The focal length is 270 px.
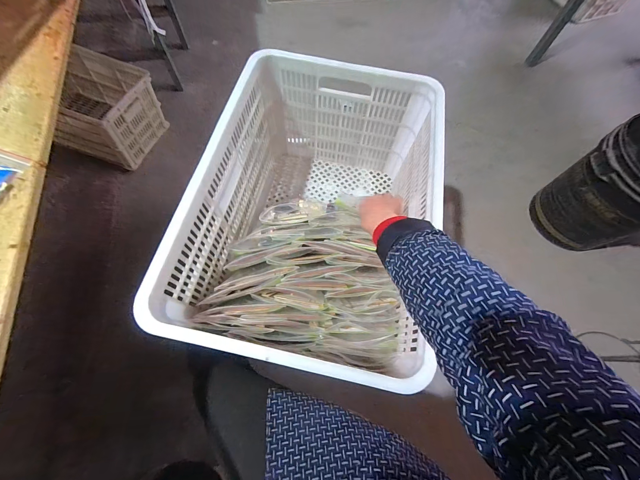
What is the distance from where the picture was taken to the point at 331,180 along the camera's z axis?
83.2cm

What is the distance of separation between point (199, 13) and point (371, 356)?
1.77m

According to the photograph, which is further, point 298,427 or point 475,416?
point 298,427

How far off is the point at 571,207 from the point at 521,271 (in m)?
0.42

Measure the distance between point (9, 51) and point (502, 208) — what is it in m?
1.72

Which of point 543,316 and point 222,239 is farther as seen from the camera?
point 222,239

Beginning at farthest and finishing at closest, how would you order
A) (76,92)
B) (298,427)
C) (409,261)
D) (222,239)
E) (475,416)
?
(76,92) → (222,239) → (298,427) → (409,261) → (475,416)

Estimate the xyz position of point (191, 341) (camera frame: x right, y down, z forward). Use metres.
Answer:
(-0.173, 0.137, 0.369)

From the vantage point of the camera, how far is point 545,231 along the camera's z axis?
45.00 inches

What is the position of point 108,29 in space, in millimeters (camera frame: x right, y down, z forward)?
(-1109, -1107, 1435)

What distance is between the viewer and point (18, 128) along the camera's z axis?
1.181 feet

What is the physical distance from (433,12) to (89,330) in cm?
260.7

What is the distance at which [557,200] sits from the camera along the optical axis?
1.05 meters

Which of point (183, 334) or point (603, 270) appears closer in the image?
point (183, 334)

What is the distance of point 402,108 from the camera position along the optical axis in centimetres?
64.3

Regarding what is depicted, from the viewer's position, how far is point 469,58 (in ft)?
4.95

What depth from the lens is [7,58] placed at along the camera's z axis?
0.41 m

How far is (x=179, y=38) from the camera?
1.37 metres

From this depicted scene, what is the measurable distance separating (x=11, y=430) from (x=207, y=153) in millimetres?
1205

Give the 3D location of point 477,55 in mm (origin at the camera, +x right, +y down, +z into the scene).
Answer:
(871, -1021, 1509)

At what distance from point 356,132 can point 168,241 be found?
543mm

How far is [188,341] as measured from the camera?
36.6 cm

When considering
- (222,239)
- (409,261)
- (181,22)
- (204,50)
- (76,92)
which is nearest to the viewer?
(409,261)
